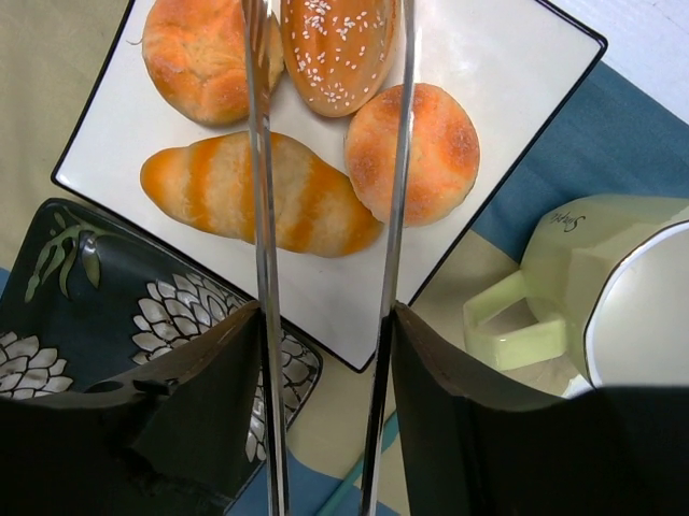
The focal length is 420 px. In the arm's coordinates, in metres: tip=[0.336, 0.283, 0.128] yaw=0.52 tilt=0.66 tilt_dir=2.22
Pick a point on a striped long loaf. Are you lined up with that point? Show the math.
Striped long loaf: at (226, 188)
Spot straight below the gripper: (351, 254)
Gap right in the picture ≈ -0.060 m
Gap up in the picture ≈ 0.039 m
Picture right, in the arm's axes = (cos(yaw), sin(yaw)) = (cos(0.52), sin(0.52)) = (0.868, 0.497)
Picture up, in the arm's axes = (-sin(yaw), cos(yaw)) = (-0.497, 0.868)
Move = gap right × picture right + gap up × picture up = -0.060 × (0.868, 0.497) + 0.039 × (-0.497, 0.868) = (-0.071, 0.004) m
Target = tip + move = (0.336, 0.283) + (-0.071, 0.004) = (0.265, 0.287) m
Distance to move = √((-0.071)² + 0.004²) = 0.071 m
Lined up (within 0.02 m)? 0.071 ≥ 0.02, so no
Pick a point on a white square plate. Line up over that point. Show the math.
White square plate: at (506, 53)
Spot straight below the gripper: (351, 254)
Gap right in the picture ≈ 0.076 m
Gap up in the picture ≈ 0.105 m
Picture right, in the arm's axes = (cos(yaw), sin(yaw)) = (cos(0.52), sin(0.52)) = (0.868, 0.497)
Picture up, in the arm's axes = (-sin(yaw), cos(yaw)) = (-0.497, 0.868)
Move = gap right × picture right + gap up × picture up = 0.076 × (0.868, 0.497) + 0.105 × (-0.497, 0.868) = (0.014, 0.129) m
Target = tip + move = (0.336, 0.283) + (0.014, 0.129) = (0.350, 0.412) m
Distance to move = √(0.014² + 0.129²) = 0.130 m
Lined up before the move (within 0.02 m)? 0.130 ≥ 0.02, so no
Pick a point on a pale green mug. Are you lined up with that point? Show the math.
Pale green mug: at (603, 290)
Spot straight below the gripper: (351, 254)
Gap right in the picture ≈ 0.093 m
Gap up in the picture ≈ 0.010 m, ignoring height (the point only appears below the landing spot because of the viewpoint)
Picture right, in the arm's axes = (cos(yaw), sin(yaw)) = (cos(0.52), sin(0.52)) = (0.868, 0.497)
Picture up, in the arm's axes = (-sin(yaw), cos(yaw)) = (-0.497, 0.868)
Move = gap right × picture right + gap up × picture up = 0.093 × (0.868, 0.497) + 0.010 × (-0.497, 0.868) = (0.076, 0.055) m
Target = tip + move = (0.336, 0.283) + (0.076, 0.055) = (0.412, 0.338) m
Distance to move = √(0.076² + 0.055²) = 0.094 m
Lined up (within 0.02 m)? 0.094 ≥ 0.02, so no
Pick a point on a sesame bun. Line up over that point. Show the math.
Sesame bun: at (339, 48)
Spot straight below the gripper: (351, 254)
Gap right in the picture ≈ -0.002 m
Gap up in the picture ≈ 0.098 m
Picture right, in the arm's axes = (cos(yaw), sin(yaw)) = (cos(0.52), sin(0.52)) = (0.868, 0.497)
Picture up, in the arm's axes = (-sin(yaw), cos(yaw)) = (-0.497, 0.868)
Move = gap right × picture right + gap up × picture up = -0.002 × (0.868, 0.497) + 0.098 × (-0.497, 0.868) = (-0.050, 0.084) m
Target = tip + move = (0.336, 0.283) + (-0.050, 0.084) = (0.286, 0.367) m
Distance to move = √((-0.050)² + 0.084²) = 0.098 m
Lined up before the move (within 0.02 m)? 0.098 ≥ 0.02, so no
